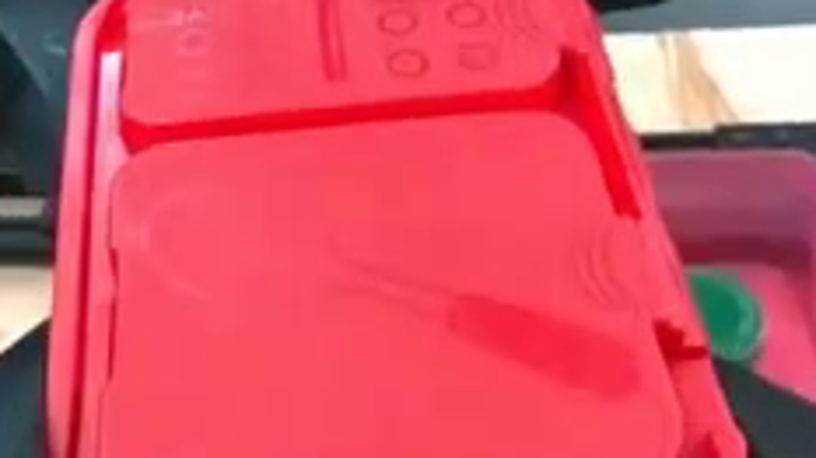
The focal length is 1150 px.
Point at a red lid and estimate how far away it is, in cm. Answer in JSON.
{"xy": [397, 452], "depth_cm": 7.1}
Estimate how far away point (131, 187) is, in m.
0.086
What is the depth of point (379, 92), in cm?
8.9
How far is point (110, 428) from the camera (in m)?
0.074
